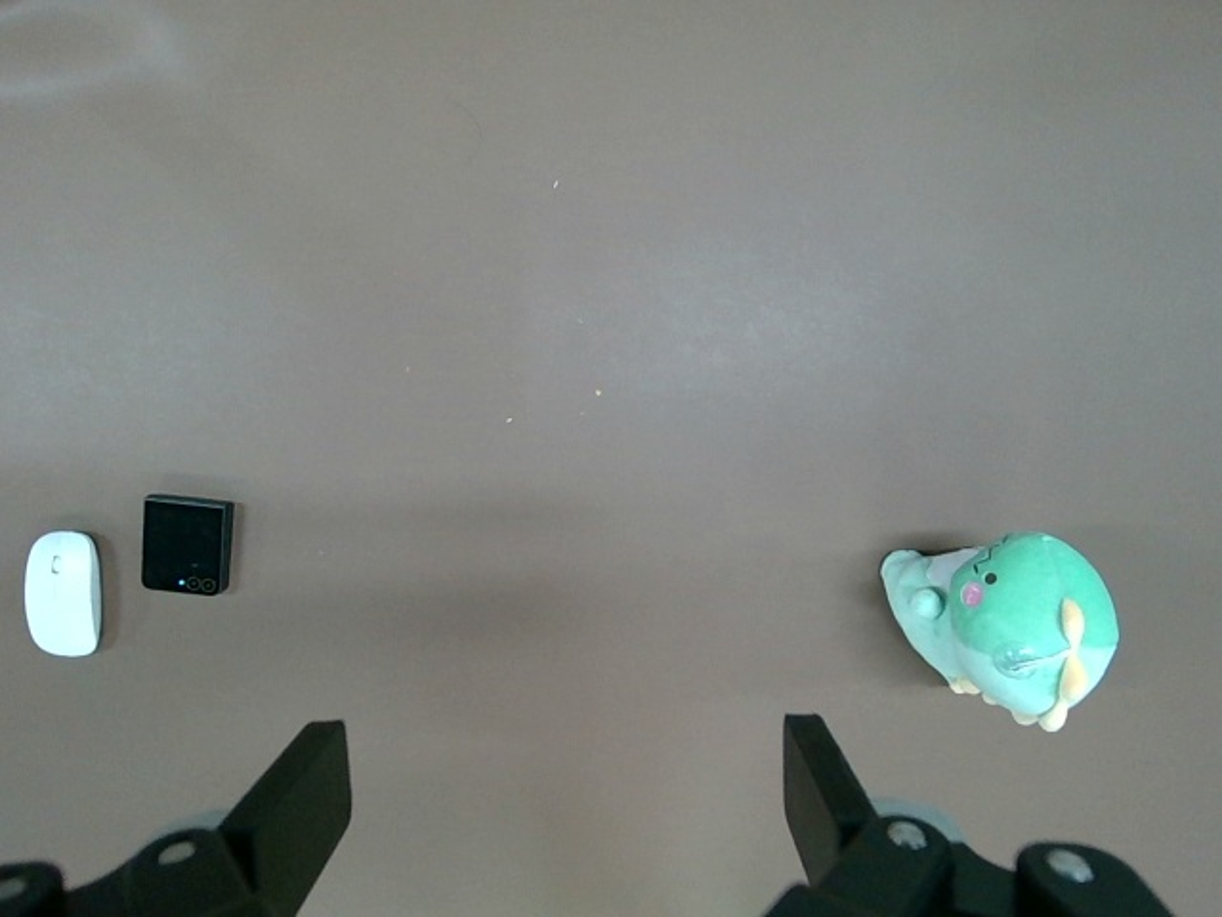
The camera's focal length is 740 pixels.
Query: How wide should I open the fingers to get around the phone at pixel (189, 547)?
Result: ~7.6 cm
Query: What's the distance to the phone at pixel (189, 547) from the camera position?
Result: ~64.0 cm
